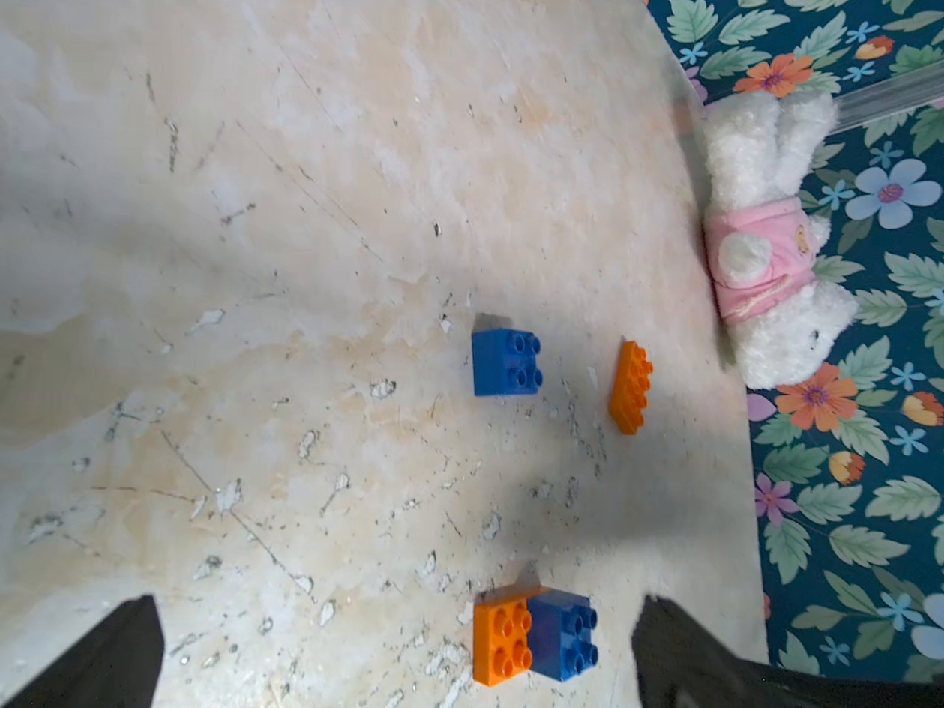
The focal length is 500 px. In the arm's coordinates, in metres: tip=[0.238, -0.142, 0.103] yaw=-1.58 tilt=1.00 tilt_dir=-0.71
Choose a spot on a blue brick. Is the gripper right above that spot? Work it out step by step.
Blue brick: pixel (564, 634)
Going straight down, the gripper lands at: (200, 563)
Error right in the image ≈ 0.169 m
Error up in the image ≈ -0.046 m
Image right, in the arm's axes = (cos(yaw), sin(yaw)) = (cos(-1.58), sin(-1.58)) = (-0.009, -1.000)
Image up, in the arm's axes = (-sin(yaw), cos(yaw)) = (1.000, -0.009)
Move = error right * image right + error up * image up = 0.169 * (-0.009, -1.000) + (-0.046) * (1.000, -0.009) = (-0.048, -0.169) m
Target = tip + move = (0.238, -0.142) + (-0.048, -0.169) = (0.190, -0.311) m
Length of the move = sqrt((-0.048)^2 + (-0.169)^2) = 0.176 m
Lined up (within 0.02 m)? 0.176 >= 0.02, so no
